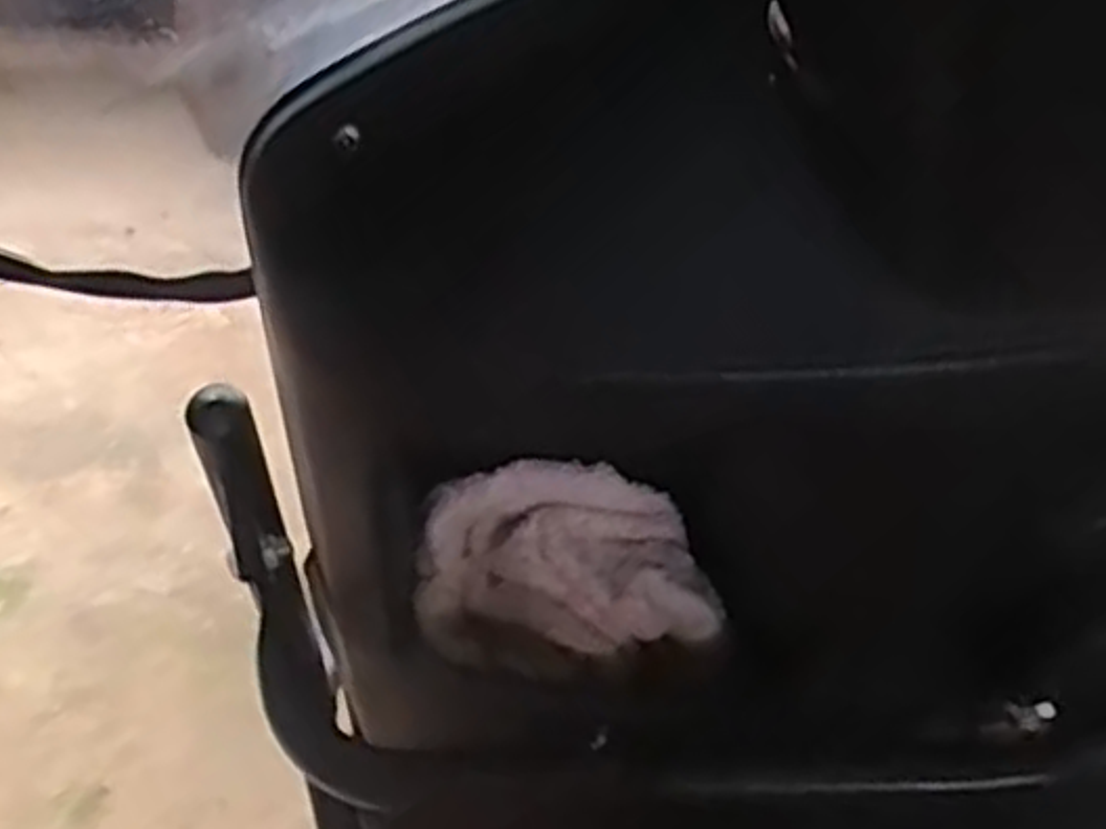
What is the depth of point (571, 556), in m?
0.404
